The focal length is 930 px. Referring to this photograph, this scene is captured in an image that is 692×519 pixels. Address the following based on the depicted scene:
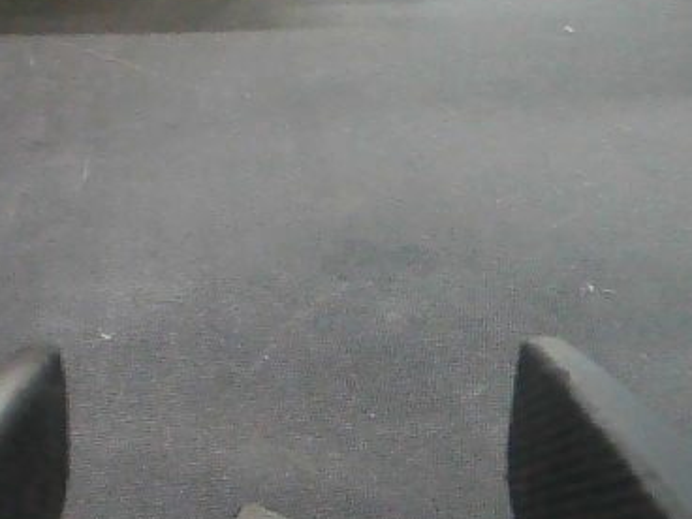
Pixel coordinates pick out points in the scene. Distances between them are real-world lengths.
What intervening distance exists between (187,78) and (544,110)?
11.58 inches

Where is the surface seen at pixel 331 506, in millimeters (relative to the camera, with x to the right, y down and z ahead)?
(-6, 106, 415)

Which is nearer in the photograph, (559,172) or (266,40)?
(559,172)

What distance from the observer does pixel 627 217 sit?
24.35 inches

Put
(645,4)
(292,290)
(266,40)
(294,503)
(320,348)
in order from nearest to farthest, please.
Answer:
(294,503), (320,348), (292,290), (266,40), (645,4)

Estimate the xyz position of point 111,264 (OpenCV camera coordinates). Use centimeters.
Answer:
(-13.8, 0.3, 54.7)

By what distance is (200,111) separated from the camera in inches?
28.20

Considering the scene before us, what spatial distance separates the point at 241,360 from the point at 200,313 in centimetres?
4.6

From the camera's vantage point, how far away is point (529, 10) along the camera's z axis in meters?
0.936

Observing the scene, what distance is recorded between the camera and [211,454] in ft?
1.421

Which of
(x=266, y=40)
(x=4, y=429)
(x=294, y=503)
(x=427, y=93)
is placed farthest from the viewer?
(x=266, y=40)

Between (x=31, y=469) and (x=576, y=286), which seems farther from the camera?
(x=576, y=286)

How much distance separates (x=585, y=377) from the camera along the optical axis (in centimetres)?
11.1

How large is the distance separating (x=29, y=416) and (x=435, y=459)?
1.162ft

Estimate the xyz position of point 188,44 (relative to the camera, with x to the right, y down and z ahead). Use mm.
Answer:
(-142, -195, 823)

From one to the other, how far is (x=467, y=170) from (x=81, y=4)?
1.503 ft

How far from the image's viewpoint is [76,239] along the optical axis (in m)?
0.565

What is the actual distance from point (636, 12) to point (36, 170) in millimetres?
620

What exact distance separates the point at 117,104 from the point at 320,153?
17.5 cm

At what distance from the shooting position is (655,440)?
0.319ft

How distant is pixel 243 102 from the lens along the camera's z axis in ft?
2.403

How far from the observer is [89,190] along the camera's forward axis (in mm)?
612

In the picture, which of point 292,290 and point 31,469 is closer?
point 31,469
